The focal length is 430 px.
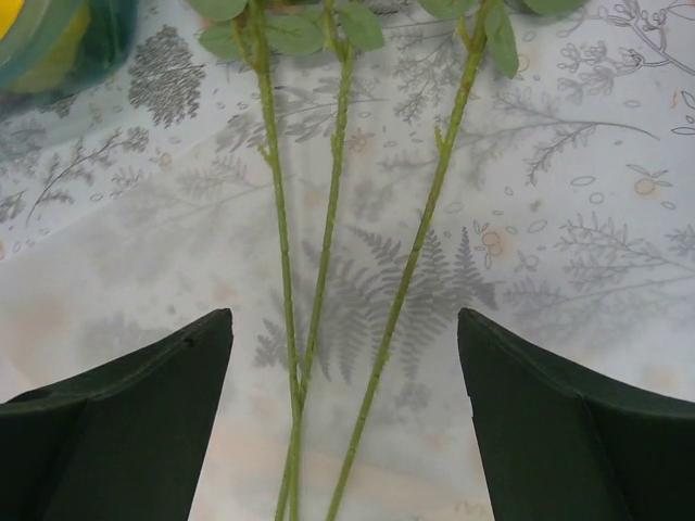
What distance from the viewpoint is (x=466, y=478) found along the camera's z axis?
0.813 ft

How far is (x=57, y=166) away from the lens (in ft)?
1.009

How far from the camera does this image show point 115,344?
0.307 m

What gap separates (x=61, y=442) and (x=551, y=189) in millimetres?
230

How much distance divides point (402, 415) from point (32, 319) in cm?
29.0

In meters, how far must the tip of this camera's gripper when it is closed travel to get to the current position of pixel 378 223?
0.111

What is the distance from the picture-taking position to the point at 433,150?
0.238 m

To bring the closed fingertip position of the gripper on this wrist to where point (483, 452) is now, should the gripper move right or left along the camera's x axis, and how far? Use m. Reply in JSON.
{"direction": "right", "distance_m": 0.041}

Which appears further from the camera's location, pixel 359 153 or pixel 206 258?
pixel 206 258

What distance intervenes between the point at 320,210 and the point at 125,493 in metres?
0.195

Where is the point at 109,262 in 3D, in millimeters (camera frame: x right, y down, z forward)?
(-170, -2, 302)

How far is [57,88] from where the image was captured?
11.76 inches

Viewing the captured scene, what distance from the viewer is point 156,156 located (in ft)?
0.935

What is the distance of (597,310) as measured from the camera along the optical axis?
0.223 metres

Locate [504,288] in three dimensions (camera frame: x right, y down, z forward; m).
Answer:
(0.086, 0.013, 0.234)

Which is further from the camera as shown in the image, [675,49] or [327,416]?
[327,416]

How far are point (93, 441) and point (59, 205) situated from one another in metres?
0.303

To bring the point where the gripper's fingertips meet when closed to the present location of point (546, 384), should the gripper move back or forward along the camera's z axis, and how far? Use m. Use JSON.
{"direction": "back", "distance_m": 0.066}

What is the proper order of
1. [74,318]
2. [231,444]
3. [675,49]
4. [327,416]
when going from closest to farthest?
[675,49] → [327,416] → [231,444] → [74,318]

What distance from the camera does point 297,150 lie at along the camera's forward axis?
25.9 cm

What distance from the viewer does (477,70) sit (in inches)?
8.97

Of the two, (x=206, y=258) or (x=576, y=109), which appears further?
(x=206, y=258)

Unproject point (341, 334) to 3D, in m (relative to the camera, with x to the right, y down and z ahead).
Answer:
(-0.004, 0.043, 0.261)

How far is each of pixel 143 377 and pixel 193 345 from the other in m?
0.026

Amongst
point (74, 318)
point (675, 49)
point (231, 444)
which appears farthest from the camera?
point (74, 318)

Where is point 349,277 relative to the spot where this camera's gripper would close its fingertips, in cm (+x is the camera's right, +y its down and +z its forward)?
(0.2, -1.2, 10.8)

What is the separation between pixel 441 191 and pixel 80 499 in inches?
8.28
